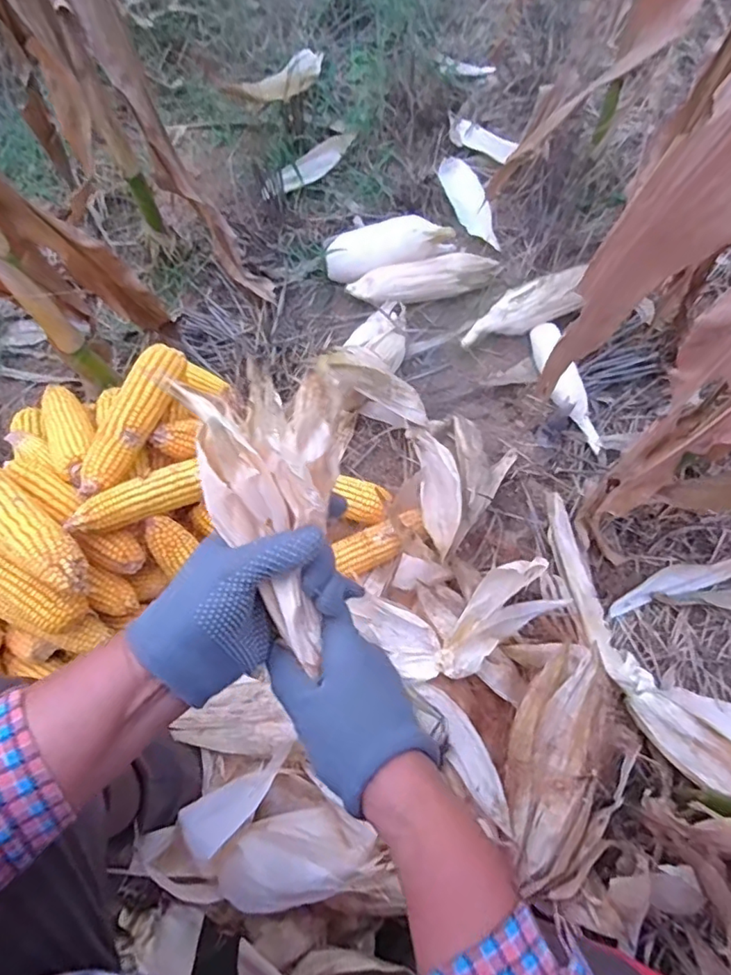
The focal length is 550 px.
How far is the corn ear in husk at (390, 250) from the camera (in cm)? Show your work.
Opposite edges: (326, 269), (452, 228)
True span ≈ 24.0 cm
Span in the image = sqrt((452 - 326)^2 + (269 - 228)^2) = 133 px
Depth = focal length * true span / span in the image = 550 * 24.0 / 133 = 99.2 cm
